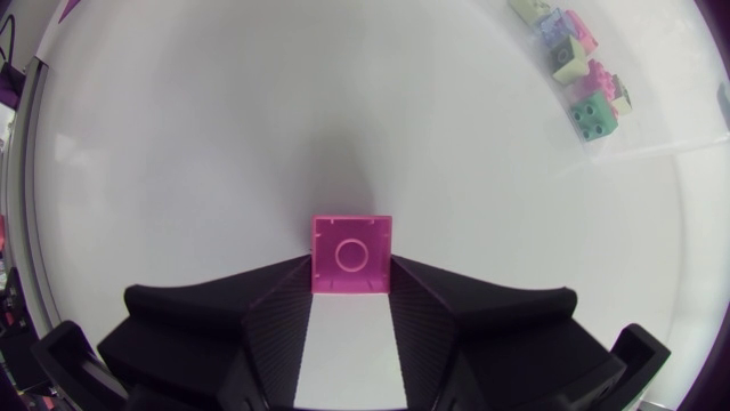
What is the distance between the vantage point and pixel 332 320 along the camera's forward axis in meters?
0.117

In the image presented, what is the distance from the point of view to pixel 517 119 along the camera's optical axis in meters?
0.143

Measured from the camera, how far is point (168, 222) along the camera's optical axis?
11.5cm

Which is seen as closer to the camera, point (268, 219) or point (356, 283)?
point (356, 283)

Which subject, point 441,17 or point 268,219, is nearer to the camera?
point 268,219

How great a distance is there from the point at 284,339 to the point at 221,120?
0.115 meters

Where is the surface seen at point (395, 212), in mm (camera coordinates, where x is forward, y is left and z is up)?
(127, -20, -10)

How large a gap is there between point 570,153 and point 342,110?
172 mm

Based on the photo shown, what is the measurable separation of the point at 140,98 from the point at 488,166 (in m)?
0.227

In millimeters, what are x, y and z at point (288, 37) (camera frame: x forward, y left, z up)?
(136, 41, 95)

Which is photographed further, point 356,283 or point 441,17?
point 441,17

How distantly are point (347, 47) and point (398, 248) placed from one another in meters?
0.118

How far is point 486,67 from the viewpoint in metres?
0.146

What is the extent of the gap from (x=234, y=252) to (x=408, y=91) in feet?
0.417

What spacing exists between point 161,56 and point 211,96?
0.068 metres

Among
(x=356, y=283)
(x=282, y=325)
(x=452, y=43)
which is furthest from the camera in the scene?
(x=452, y=43)

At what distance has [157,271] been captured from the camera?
11.1cm

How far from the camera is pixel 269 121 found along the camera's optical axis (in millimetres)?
128

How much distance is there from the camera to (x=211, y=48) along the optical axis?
5.13 inches

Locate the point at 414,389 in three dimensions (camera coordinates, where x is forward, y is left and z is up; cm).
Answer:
(6.1, -1.8, -6.1)

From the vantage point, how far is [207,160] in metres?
0.122

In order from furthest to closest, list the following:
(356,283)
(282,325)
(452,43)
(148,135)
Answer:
1. (452,43)
2. (148,135)
3. (356,283)
4. (282,325)

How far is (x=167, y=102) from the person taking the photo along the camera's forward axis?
12.3 cm
